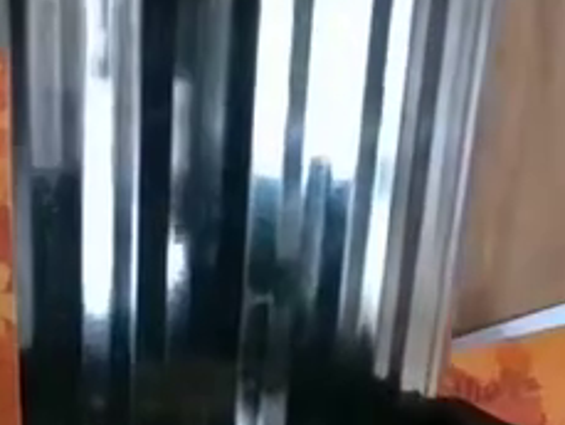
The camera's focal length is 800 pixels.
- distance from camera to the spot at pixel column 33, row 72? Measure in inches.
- 2.7 inches
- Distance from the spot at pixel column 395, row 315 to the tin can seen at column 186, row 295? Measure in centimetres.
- 2.4 centimetres
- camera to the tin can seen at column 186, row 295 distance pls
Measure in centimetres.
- 7.4 centimetres
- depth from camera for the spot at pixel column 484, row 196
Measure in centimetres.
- 12.9 centimetres
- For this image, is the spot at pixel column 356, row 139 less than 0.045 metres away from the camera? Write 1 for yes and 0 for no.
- 0
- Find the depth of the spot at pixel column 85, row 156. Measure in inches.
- 2.8 inches
